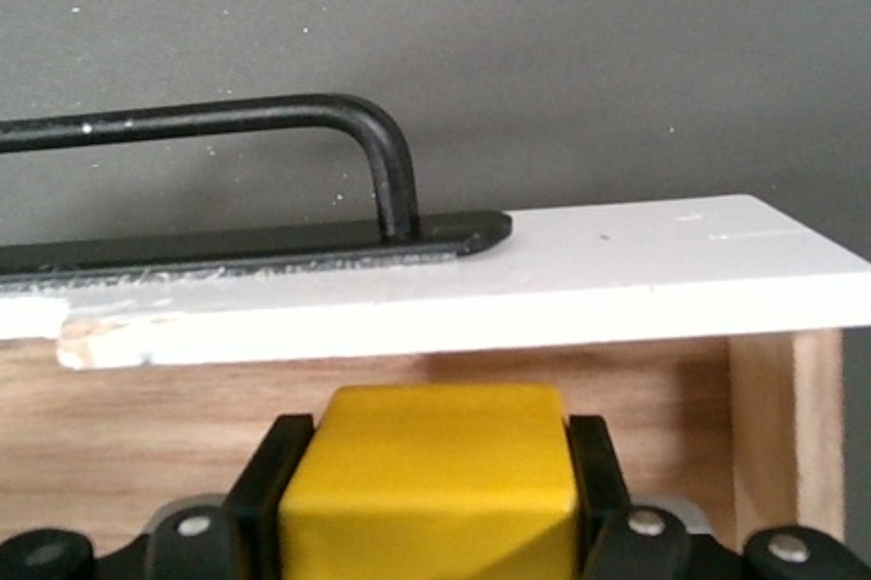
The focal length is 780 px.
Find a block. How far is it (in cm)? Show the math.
Pixel: (426, 514)
Endpoints: (281, 526), (576, 526)
Size in pixels = 576 − 281 = 295 px
Real size ≈ 4.5 cm
Distance from the camera = focal length × real size / size in pixels = 780 × 4.5 / 295 = 11.9 cm
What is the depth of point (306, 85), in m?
0.309
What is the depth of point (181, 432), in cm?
20.4
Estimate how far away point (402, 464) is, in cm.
13.0
